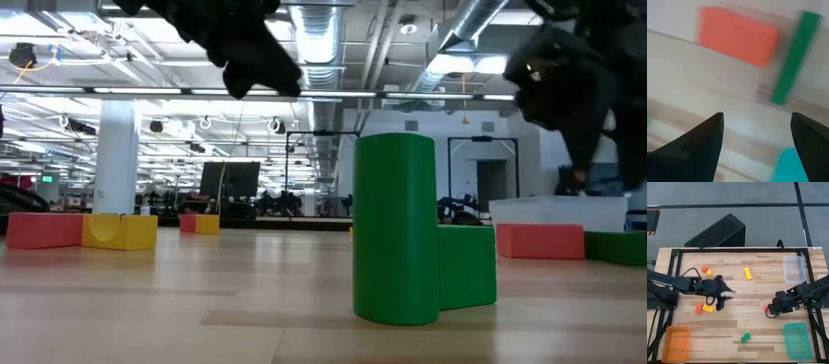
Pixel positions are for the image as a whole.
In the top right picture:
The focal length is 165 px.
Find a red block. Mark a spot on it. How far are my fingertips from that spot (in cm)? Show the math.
Where the fingertips would meet: pixel (759, 120), depth ~ 10.9 cm
Red block: pixel (737, 35), depth ~ 11.9 cm
Ahead = object depth - fingertip depth = 11.9 - 10.9 = 1.0 cm
Right of the fingertips ~ -1.5 cm
Down from the fingertips ~ -6.0 cm
Distance = sqrt(ahead**2 + right**2 + down**2) = sqrt(1.0**2 + (-1.5)**2 + (-6.0)**2) = 6.3 cm
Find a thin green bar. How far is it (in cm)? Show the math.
Location: (795, 57)
Edge pixels: (778, 104), (813, 12)
Size in pixels = sqrt((813 - 778)**2 + (104 - 12)**2) = 98 px
Physical size ~ 7.3 cm
Distance from the camera = focal length * physical size / size in pixels = 165 * 7.3 / 98 = 12.3 cm
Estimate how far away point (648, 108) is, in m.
0.24
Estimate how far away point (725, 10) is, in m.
0.14
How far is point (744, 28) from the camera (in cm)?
11.6
